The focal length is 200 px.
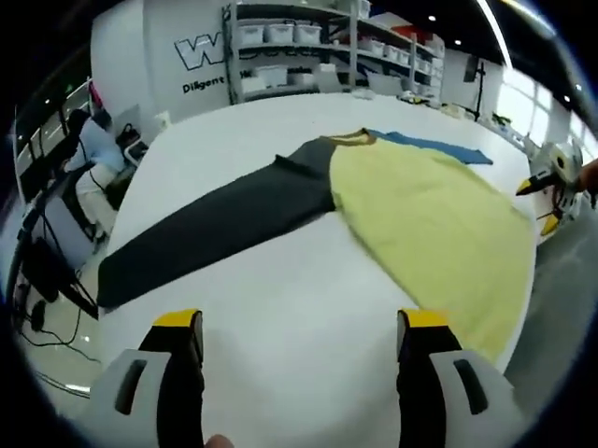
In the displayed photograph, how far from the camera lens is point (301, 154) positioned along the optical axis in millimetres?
317

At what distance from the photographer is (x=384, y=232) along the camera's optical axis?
0.193m

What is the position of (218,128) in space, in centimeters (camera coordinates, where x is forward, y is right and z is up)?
(51.3, -25.7, 28.8)

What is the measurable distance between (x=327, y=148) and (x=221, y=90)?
8.010ft

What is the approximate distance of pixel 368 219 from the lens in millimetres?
206

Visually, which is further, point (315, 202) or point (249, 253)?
point (315, 202)

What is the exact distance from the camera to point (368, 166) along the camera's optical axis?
0.290 metres

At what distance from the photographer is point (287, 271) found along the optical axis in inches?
6.64

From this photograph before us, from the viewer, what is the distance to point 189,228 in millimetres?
206

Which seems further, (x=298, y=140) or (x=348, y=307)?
(x=298, y=140)

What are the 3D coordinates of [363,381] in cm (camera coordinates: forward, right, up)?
(9.9, 4.2, -10.8)

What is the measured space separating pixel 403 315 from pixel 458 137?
797 mm

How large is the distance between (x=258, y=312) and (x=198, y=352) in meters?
0.070

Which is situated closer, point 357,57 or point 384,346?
point 384,346

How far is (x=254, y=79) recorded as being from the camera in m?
1.631

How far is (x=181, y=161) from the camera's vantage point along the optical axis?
0.355m

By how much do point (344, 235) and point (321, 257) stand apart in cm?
3.6

